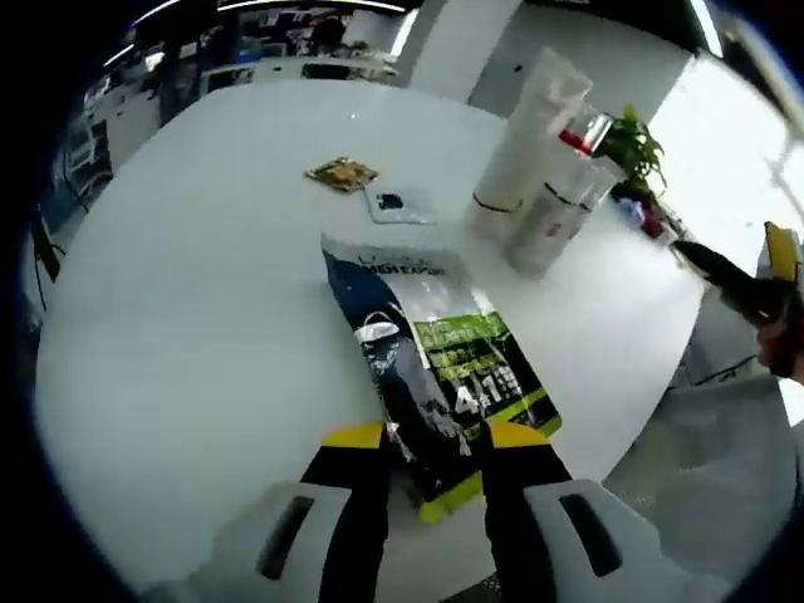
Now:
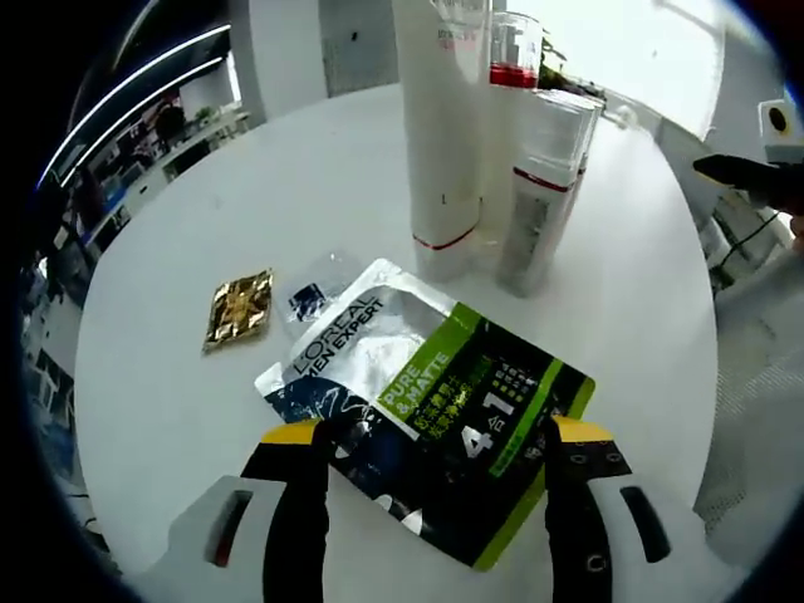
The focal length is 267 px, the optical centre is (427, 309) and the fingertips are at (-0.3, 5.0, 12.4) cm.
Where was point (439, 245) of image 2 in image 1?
[483, 207]
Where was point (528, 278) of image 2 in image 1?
[524, 253]
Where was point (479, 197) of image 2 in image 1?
[520, 198]
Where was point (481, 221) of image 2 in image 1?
[515, 212]
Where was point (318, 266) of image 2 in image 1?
[406, 190]
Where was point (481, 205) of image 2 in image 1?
[520, 204]
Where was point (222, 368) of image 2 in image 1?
[313, 196]
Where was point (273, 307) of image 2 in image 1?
[367, 190]
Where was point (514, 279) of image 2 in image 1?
[513, 250]
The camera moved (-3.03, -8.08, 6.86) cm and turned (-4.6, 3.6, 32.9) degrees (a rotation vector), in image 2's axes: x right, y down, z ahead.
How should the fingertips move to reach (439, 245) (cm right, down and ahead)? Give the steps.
Match in image 1: (483, 207)
Lens distortion: too large to triangulate
Estimated depth ≈ 14.2 cm
Right of the camera = (x - centre x) · depth / focal length = (439 - 427) · 14.2 / 267 = 0.6 cm
Down from the camera = (y - centre y) · depth / focal length = (245 - 309) · 14.2 / 267 = -3.4 cm
Offset = (right, down, depth) - fingertips = (0.6, -3.4, 14.2) - (-0.3, 5.0, 12.4) = (0.9, -8.4, 1.8) cm
Between the fingers? no
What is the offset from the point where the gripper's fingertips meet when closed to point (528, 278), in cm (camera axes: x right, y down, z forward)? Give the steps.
Match in image 1: (524, 253)
Lens distortion: too large to triangulate
Estimated depth ≈ 14.7 cm
Right of the camera ≈ 5.9 cm
Down from the camera ≈ -1.8 cm
Offset = (right, down, depth) - fingertips = (5.9, -1.8, 14.7) - (-0.3, 5.0, 12.4) = (6.2, -6.8, 2.3) cm
Between the fingers? no
